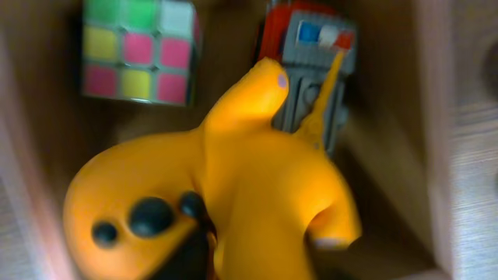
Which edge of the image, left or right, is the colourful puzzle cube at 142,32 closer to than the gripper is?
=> left
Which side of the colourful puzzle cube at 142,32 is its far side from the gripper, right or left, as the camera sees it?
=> left
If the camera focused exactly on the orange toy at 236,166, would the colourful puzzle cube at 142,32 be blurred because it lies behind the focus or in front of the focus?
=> behind the focus
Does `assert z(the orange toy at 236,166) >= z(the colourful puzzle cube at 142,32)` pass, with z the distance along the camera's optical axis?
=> no
